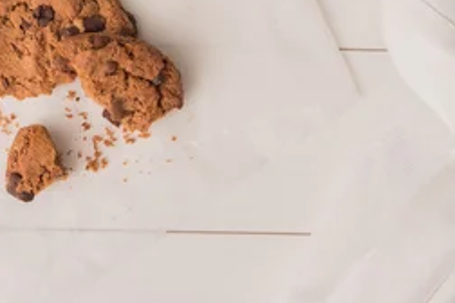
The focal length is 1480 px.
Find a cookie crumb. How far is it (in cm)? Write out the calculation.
Pixel: (33, 163)
Opposite edges: (26, 201), (40, 125)
Size in the image = √((40 − 26)² + (201 − 125)²) = 77 px
True size ≈ 3.1 cm
Distance from the camera = focal length × true size / size in the image = 1480 × 3.1 / 77 = 59.6 cm
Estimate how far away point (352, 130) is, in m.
0.604
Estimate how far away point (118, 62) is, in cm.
58.8
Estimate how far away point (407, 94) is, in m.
0.605
